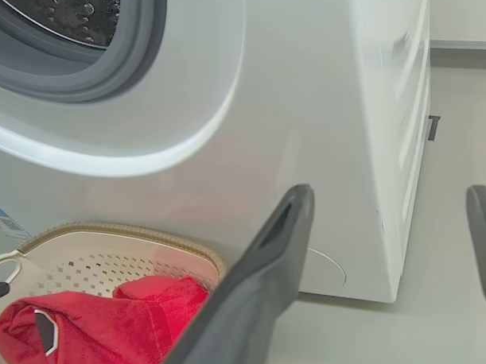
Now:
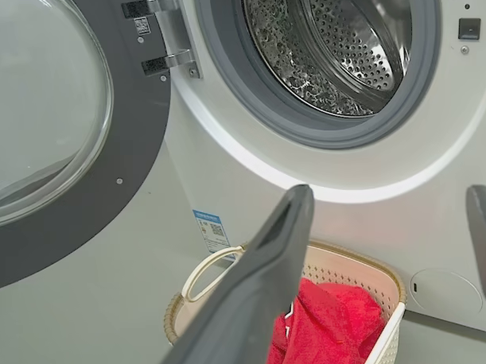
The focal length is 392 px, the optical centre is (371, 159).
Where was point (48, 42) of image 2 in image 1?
out of view
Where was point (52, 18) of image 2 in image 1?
out of view
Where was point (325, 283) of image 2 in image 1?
[147, 277]
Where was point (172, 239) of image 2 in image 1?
out of view
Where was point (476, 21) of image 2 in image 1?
out of view
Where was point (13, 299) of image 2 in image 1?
out of view
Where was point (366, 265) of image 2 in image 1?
[184, 250]
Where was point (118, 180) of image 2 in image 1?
out of view
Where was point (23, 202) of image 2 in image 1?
out of view
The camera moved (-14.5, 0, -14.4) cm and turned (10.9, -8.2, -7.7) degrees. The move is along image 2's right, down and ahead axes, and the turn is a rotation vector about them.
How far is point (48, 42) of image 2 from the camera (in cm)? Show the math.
Same point in image 1: out of view, so can't triangulate
Estimated depth ≈ 38.5 cm
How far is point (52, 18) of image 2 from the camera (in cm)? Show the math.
Same point in image 1: out of view, so can't triangulate
Estimated depth ≈ 38.4 cm
